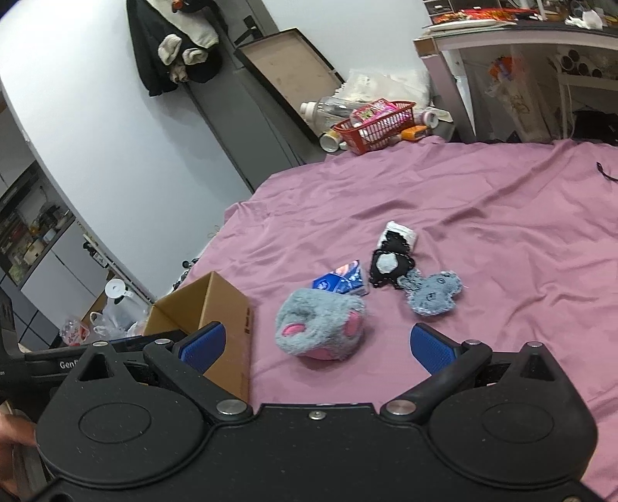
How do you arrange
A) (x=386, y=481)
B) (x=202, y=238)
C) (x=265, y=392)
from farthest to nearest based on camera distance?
(x=202, y=238), (x=265, y=392), (x=386, y=481)

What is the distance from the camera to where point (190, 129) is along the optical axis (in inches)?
57.84

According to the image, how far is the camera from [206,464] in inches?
1.51

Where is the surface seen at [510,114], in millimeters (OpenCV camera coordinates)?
(564, -408, 629)

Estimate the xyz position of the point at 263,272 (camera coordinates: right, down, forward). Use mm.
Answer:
(-94, 32, 499)

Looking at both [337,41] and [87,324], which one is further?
[87,324]

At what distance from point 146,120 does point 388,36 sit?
1270mm

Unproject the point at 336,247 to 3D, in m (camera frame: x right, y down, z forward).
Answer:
(0.030, -0.011, 0.453)

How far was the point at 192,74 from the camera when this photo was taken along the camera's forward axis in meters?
1.118

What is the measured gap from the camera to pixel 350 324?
27.6 cm

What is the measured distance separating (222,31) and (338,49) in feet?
1.961

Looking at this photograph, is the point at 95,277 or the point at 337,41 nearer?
the point at 337,41

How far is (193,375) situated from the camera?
6.8 centimetres

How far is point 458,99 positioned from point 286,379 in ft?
2.182

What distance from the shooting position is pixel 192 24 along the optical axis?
2.933ft

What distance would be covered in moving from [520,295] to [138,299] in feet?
5.285

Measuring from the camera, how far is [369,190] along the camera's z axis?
53.0 cm

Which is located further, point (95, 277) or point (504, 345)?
point (95, 277)

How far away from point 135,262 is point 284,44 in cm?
125.0

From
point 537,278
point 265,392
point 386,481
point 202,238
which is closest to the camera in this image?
point 386,481

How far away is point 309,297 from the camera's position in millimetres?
301

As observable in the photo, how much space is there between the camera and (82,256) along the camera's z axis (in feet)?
6.199

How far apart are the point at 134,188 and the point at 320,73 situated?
1071 millimetres
